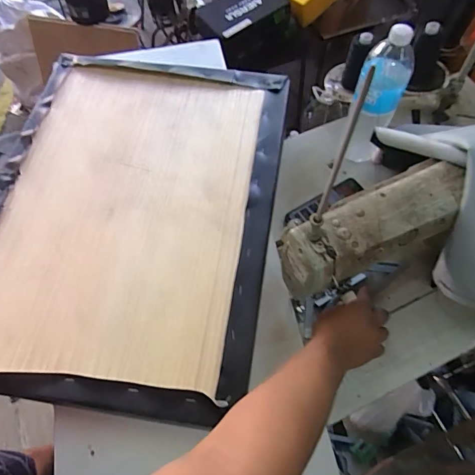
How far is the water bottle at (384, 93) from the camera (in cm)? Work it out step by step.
Opposite edges: (407, 25), (347, 159)
Real size: about 26.4 cm
Apparent size = sqrt((407 - 347)^2 + (159 - 25)^2) = 147 px
Focal length: about 380 px
Distance from the camera = focal length * real size / apparent size = 380 * 26.4 / 147 = 68.2 cm
